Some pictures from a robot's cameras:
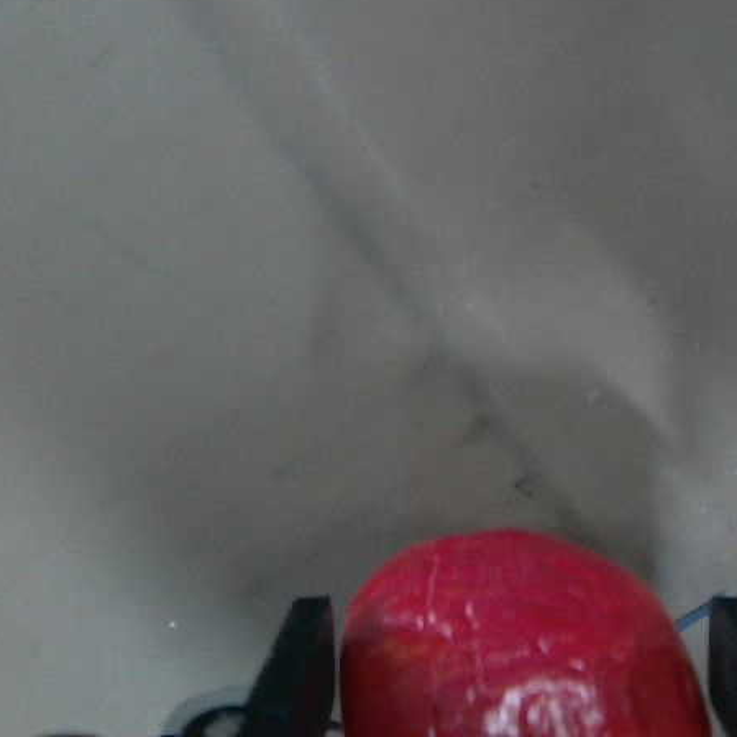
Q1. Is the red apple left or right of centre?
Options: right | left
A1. right

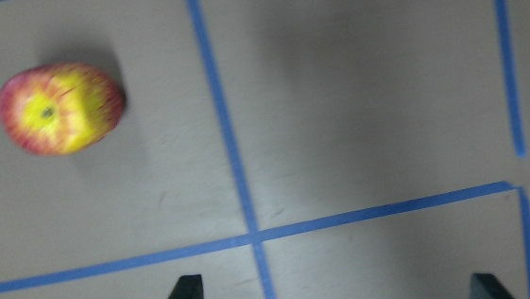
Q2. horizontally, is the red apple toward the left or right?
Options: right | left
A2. left

